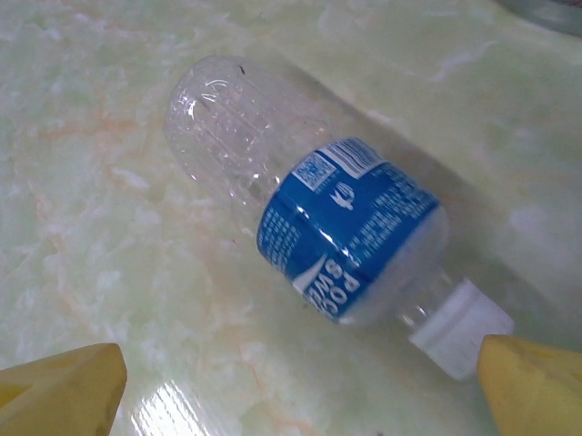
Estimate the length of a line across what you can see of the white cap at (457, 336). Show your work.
Actual size ~ 2.9 cm
Edges: (434, 362), (491, 299)
Size in pixels = sqrt((491 - 434)**2 + (362 - 299)**2) = 85 px
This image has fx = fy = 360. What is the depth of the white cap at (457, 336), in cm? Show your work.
Distance from the camera = focal length * actual size / size in pixels = 360 * 2.9 / 85 = 12.3 cm
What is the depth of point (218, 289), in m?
0.18
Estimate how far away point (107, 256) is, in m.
0.20
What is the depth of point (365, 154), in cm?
12.9
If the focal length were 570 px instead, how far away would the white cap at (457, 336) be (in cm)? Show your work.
Distance from the camera = focal length * actual size / size in pixels = 570 * 2.9 / 85 = 19.4 cm
